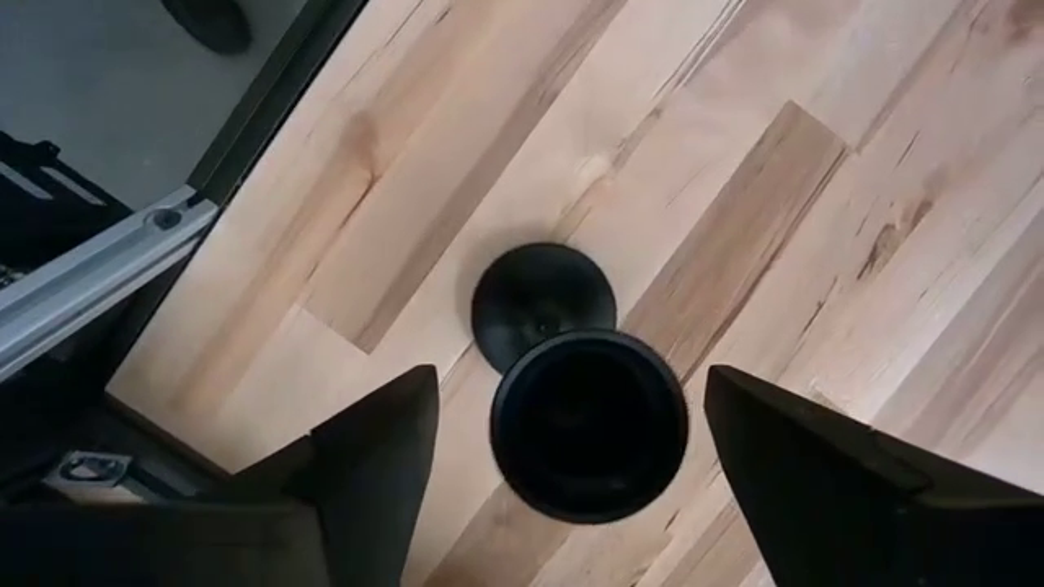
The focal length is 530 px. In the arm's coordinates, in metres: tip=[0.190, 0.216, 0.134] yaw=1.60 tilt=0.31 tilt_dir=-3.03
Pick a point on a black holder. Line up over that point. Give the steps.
Black holder: pixel (589, 416)
Going straight down, the gripper lands at: (583, 382)
Gap right in the picture ≈ 0.000 m
Gap up in the picture ≈ -0.004 m
Picture right, in the arm's axes = (cos(yaw), sin(yaw)) = (cos(1.60), sin(1.60)) = (-0.029, 1.000)
Picture up, in the arm's axes = (-sin(yaw), cos(yaw)) = (-1.000, -0.029)
Move = gap right · picture right + gap up · picture up = 0.000 · (-0.029, 1.000) + (-0.004) · (-1.000, -0.029) = (0.004, 0.000) m
New position = tip + move = (0.190, 0.216) + (0.004, 0.000) = (0.194, 0.216) m
Length of the move = √(0.004² + 0.000²) = 0.004 m
Lined up before the move (within 0.02 m)? 0.004 < 0.02, so yes
